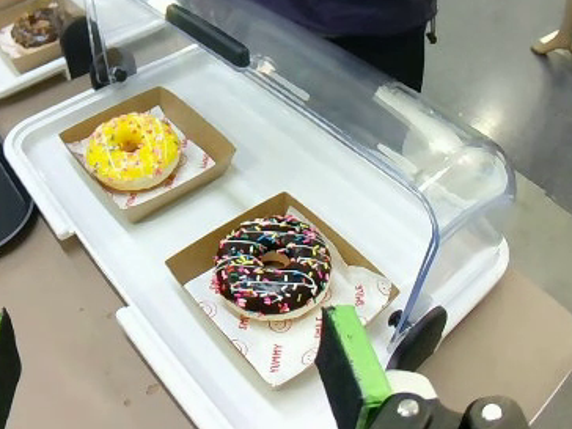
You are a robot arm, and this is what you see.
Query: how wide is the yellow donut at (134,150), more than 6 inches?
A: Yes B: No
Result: B: No
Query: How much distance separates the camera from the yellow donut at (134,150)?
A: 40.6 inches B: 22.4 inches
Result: B: 22.4 inches
